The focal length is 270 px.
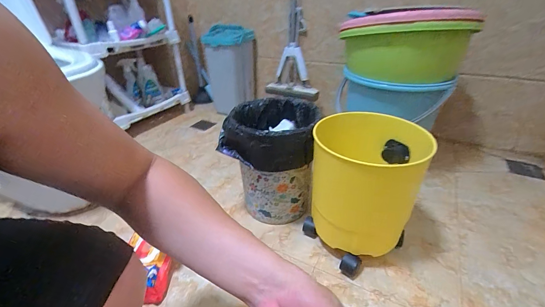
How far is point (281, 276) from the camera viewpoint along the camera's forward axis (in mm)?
288

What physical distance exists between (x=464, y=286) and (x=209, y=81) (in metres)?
1.360

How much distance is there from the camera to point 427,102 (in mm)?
757

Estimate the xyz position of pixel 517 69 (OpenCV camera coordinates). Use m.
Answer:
(0.856, -0.292, 0.936)

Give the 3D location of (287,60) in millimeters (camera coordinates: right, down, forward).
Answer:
(69, -431, 1259)

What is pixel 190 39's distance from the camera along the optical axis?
4.740 feet

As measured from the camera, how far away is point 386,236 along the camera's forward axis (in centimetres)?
53.9

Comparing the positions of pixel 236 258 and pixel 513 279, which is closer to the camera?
pixel 236 258

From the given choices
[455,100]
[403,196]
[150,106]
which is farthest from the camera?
[150,106]

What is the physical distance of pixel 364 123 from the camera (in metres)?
0.667

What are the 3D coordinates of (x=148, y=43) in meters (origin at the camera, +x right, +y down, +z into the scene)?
(-0.519, -0.459, 1.127)

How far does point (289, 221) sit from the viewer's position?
0.748 m

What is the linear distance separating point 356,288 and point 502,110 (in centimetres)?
92.6

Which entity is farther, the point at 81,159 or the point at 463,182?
the point at 463,182

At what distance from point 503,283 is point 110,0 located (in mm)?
1576

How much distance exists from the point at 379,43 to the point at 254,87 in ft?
2.465

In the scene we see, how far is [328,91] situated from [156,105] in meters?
0.825

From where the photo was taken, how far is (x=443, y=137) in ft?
3.815

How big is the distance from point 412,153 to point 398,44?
1.097ft

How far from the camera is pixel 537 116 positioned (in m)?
0.946

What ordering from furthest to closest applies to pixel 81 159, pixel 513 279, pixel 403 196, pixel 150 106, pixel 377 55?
1. pixel 150 106
2. pixel 377 55
3. pixel 513 279
4. pixel 403 196
5. pixel 81 159

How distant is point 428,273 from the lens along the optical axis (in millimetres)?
602

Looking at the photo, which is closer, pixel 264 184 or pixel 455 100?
pixel 264 184
